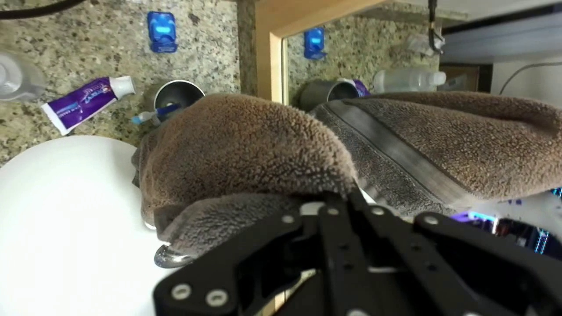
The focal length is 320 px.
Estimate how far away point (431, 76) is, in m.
0.709
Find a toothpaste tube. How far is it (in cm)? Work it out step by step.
Position in the image: (77, 106)
Endpoints: (51, 121), (126, 76)
Apparent size = √((126 - 51)² + (121 - 76)²) = 87 px
Actual size ≈ 13.2 cm
Distance = focal length · actual size / apparent size = 320 · 13.2 / 87 = 48.6 cm
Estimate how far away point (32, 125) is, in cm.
49.1
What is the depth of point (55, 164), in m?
0.510
